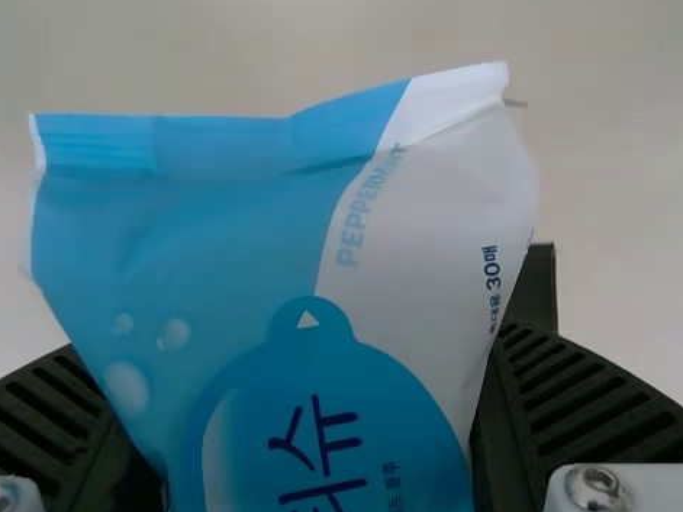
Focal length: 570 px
From where the picture was taken, the surface at column 170, row 357 is about 8.2 centimetres away.
From where the picture was taken, the surface at column 567, row 277 is about 22.3 centimetres away.
From where the picture was taken, the surface at column 0, row 25 is about 20.6 centimetres away.
From where the picture was taken, the surface at column 248, row 290 is about 8.2 centimetres away.
From where the picture was taken, the surface at column 566, row 141 is about 21.8 centimetres away.
From where the picture was taken, the surface at column 6, row 19 is about 20.6 centimetres away.
The estimated depth of the surface at column 325, row 466 from the camera is 8.5 centimetres.
Straight-line distance, the surface at column 567, row 277 to the surface at column 0, row 25: 23.0 centimetres.
